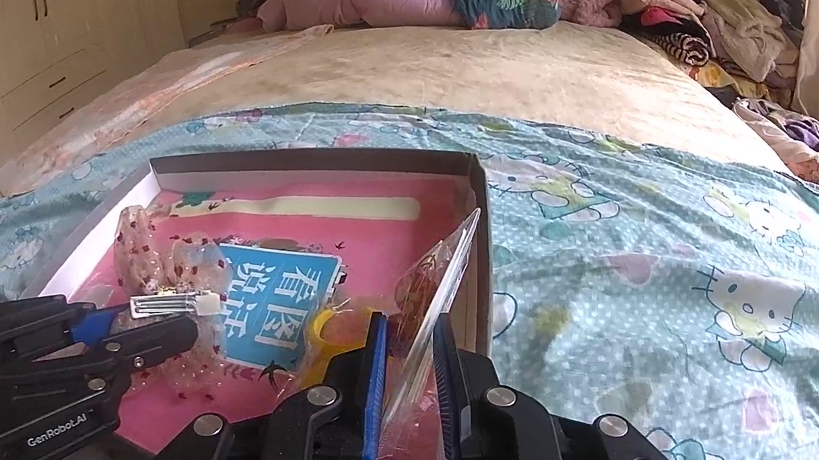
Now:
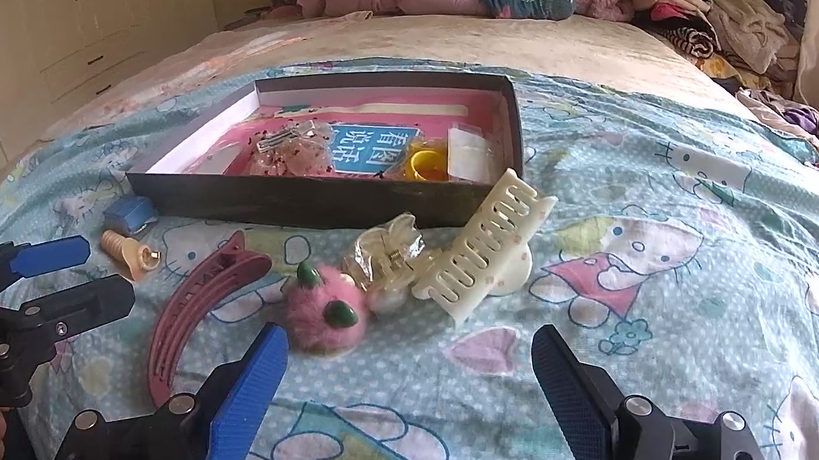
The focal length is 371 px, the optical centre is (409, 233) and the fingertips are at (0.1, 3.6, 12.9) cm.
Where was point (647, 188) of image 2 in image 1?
[681, 379]
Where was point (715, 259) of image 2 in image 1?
out of view
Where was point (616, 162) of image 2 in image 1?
[639, 322]
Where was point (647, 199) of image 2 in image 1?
[679, 406]
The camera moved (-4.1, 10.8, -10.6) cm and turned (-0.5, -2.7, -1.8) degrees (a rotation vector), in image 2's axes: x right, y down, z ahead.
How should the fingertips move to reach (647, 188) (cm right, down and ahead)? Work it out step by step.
Match in image 1: (681, 379)
Lens distortion: too large to triangulate
Estimated depth ≈ 23.6 cm
Right of the camera ≈ 17.9 cm
Down from the camera ≈ -3.3 cm
Offset = (right, down, depth) - fingertips = (17.9, -3.3, 23.6) - (0.1, 3.6, 12.9) = (17.8, -6.9, 10.7) cm
Would the fingertips close on that exact spot? no
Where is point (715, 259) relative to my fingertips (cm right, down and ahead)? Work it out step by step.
Match in image 1: out of view, so can't triangulate
Estimated depth ≈ 16.9 cm
Right of the camera ≈ 18.7 cm
Down from the camera ≈ 1.6 cm
Offset = (right, down, depth) - fingertips = (18.7, 1.6, 16.9) - (0.1, 3.6, 12.9) = (18.6, -2.0, 4.0) cm
Would the fingertips close on that exact spot? no
